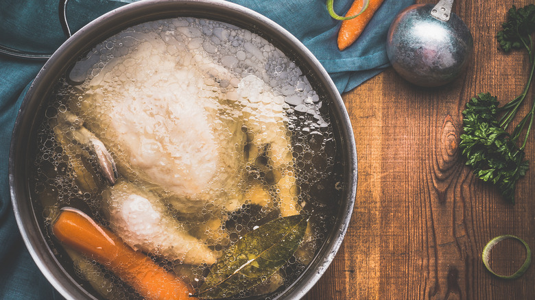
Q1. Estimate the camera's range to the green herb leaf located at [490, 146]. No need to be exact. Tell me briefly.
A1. Maybe 40 centimeters.

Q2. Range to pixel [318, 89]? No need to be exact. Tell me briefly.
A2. The depth is 36 centimeters.

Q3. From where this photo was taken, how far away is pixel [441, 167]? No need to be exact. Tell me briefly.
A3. That's 41 centimeters.

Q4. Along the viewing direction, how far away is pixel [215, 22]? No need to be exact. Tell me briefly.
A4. I'd estimate 36 centimeters.

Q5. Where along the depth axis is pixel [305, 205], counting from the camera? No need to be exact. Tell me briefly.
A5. 36 centimeters or so.

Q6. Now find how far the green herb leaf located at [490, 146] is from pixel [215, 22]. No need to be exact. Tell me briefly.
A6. Roughly 24 centimeters.

